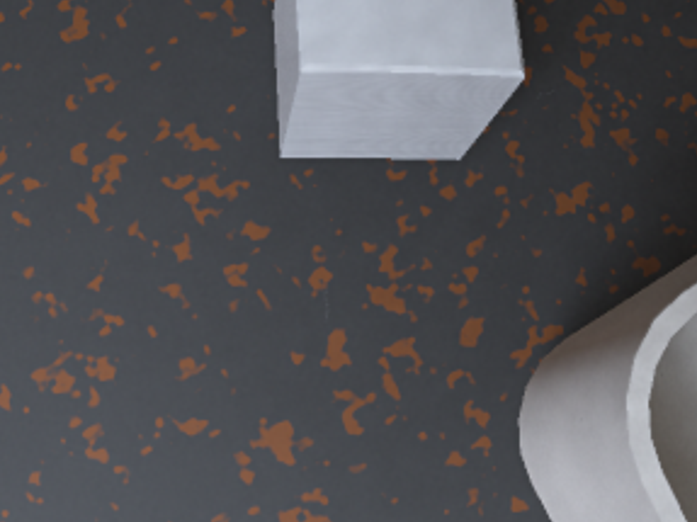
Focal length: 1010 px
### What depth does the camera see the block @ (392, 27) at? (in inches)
6.9 in.

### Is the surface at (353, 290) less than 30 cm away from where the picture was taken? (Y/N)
Y.

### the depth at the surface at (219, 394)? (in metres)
0.209 m.

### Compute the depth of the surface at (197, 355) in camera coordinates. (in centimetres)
21.1 cm.

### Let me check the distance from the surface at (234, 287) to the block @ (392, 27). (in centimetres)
6.9 cm.

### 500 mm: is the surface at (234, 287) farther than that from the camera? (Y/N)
N.

